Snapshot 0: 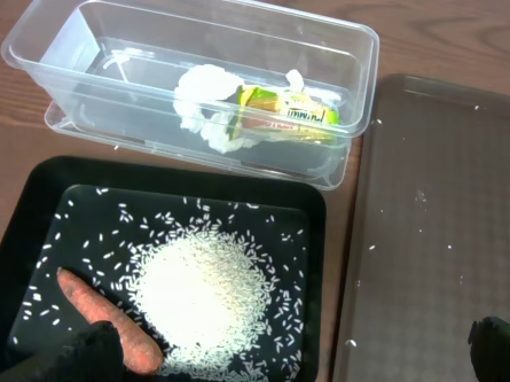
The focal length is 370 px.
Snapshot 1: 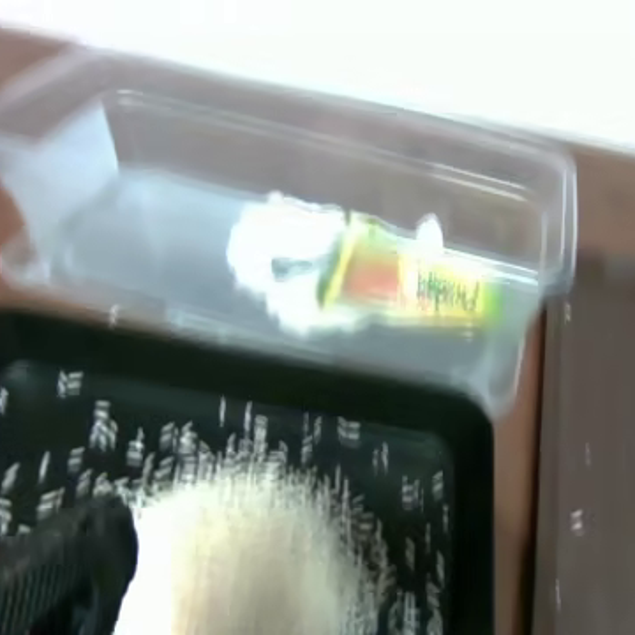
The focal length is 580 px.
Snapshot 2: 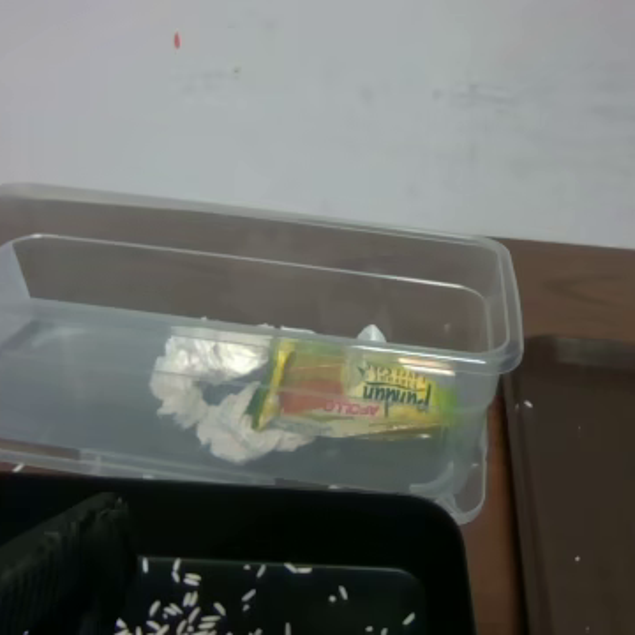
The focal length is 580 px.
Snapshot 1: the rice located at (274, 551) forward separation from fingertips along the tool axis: 0.116 m
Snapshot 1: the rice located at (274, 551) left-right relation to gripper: left
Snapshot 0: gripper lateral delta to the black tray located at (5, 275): left 0.245 m
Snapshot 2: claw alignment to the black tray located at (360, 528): left 0.018 m, down 0.130 m
